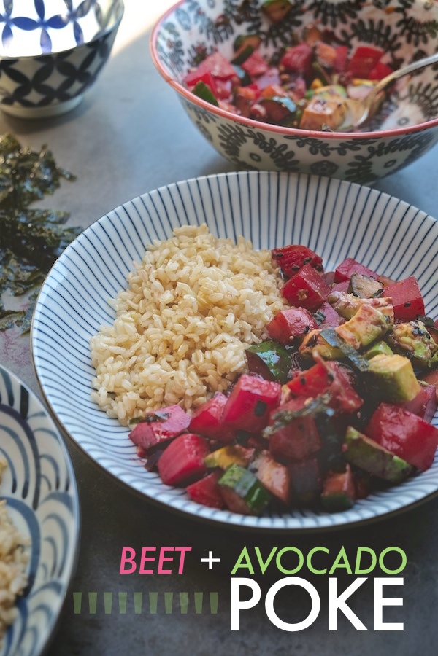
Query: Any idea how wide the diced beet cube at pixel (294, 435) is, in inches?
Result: 0.9 inches.
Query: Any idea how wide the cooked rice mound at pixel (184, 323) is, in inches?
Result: 3.0 inches.
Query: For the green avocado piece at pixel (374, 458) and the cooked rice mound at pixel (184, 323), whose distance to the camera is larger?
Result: The cooked rice mound.
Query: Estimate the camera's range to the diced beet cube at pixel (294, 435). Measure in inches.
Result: 15.6 inches.
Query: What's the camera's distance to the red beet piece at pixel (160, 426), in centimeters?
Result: 42.3 centimeters.
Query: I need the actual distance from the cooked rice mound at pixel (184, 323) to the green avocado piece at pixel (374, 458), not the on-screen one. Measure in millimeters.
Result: 123 millimeters.
